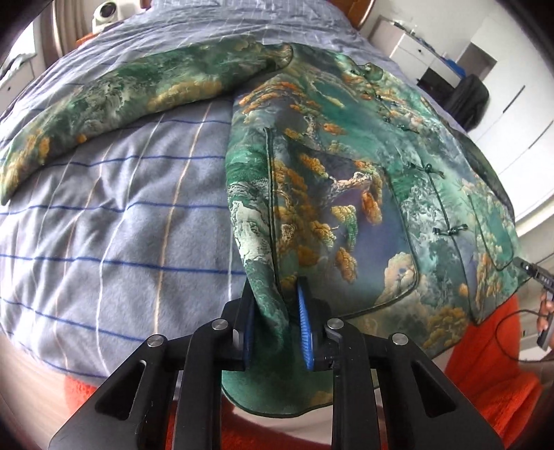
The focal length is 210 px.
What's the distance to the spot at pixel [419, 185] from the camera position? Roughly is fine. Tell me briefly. The camera is 22 cm from the spot at pixel [419, 185].
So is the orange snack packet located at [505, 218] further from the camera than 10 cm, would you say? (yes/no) I'd need a view that shows the orange snack packet, and this one doesn't.
